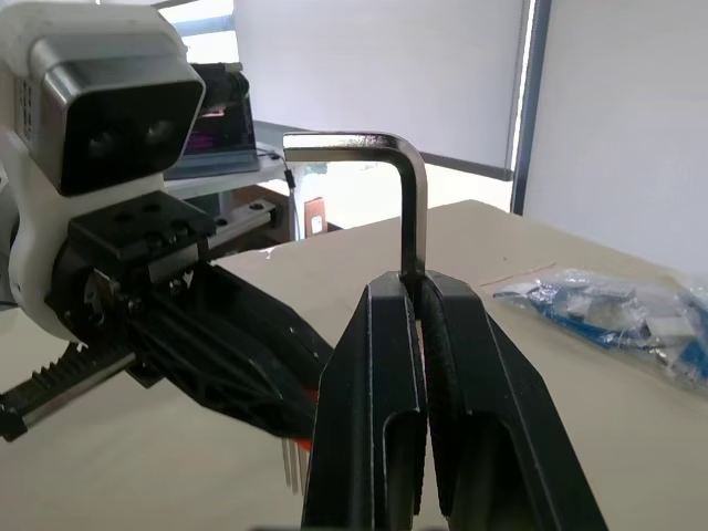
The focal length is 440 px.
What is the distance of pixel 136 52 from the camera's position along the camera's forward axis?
0.116 metres

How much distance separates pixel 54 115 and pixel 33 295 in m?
0.068

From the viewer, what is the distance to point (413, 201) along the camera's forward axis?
3.60 inches

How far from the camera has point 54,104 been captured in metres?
0.103

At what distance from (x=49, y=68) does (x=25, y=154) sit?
0.110 feet

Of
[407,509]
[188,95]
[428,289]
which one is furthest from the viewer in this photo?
[188,95]

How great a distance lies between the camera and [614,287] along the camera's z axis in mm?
516

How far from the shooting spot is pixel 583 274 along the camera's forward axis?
22.03 inches

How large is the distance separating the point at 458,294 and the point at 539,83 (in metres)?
0.957

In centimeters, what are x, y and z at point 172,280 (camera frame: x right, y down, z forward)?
(-5.6, 0.5, 14.1)

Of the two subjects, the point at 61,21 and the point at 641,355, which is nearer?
the point at 61,21

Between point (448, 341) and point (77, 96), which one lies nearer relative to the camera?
point (448, 341)

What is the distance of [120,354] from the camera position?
13.7 cm

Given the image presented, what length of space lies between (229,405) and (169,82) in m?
0.089

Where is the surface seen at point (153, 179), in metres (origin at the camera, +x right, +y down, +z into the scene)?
(-0.067, -0.030, 0.153)

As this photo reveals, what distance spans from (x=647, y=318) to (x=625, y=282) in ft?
0.250

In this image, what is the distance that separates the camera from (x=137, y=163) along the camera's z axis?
0.134m

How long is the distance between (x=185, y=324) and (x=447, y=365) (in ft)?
0.299

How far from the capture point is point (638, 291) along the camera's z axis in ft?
1.643

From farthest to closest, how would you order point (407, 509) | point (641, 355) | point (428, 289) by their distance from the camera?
point (641, 355)
point (428, 289)
point (407, 509)

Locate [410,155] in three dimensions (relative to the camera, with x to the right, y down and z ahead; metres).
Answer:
(0.013, -0.022, 0.091)

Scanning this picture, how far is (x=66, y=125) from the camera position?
105mm

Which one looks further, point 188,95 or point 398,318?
point 188,95
